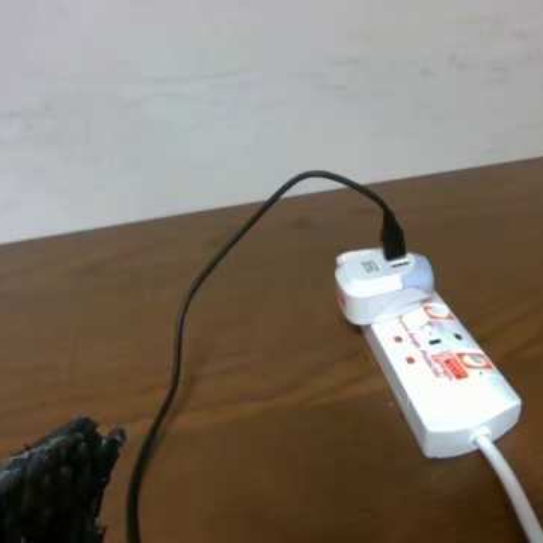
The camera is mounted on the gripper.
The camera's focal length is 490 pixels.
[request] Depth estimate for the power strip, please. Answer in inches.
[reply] Around 11.3 in.
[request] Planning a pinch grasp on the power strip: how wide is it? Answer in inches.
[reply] Around 2.6 in.
